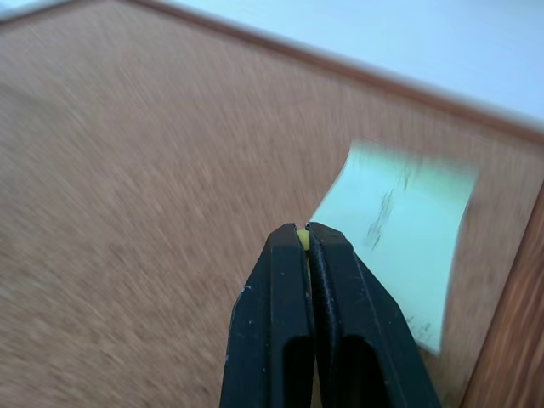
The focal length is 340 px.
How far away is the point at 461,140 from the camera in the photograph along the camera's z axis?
16.2cm

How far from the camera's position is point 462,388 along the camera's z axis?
0.092 meters

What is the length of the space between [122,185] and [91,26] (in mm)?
188

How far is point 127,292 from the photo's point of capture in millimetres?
112

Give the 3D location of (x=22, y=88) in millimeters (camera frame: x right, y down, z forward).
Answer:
(-147, -69, 198)

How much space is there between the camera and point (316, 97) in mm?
189

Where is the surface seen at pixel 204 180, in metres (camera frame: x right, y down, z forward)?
(-0.028, -0.010, 0.146)

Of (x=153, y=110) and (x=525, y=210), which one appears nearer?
(x=525, y=210)

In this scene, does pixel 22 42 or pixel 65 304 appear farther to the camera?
pixel 22 42

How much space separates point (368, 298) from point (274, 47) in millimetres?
207

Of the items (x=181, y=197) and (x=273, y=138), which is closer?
(x=181, y=197)

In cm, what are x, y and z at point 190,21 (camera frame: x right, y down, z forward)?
(-6.0, -14.3, 26.0)

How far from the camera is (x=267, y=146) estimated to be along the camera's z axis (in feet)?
0.528

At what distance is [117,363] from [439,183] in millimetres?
137

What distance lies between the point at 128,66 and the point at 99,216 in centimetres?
12.6

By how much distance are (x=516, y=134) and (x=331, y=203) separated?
0.349 feet

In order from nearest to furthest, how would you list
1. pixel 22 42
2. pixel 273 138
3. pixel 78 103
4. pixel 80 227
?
pixel 80 227, pixel 273 138, pixel 78 103, pixel 22 42

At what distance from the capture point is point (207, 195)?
0.462 feet

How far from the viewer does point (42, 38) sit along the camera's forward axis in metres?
0.244

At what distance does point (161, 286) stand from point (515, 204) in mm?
141

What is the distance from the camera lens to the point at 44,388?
0.094m

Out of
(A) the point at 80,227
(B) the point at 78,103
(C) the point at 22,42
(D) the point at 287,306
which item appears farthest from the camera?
(C) the point at 22,42

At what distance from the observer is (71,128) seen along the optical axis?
172 millimetres
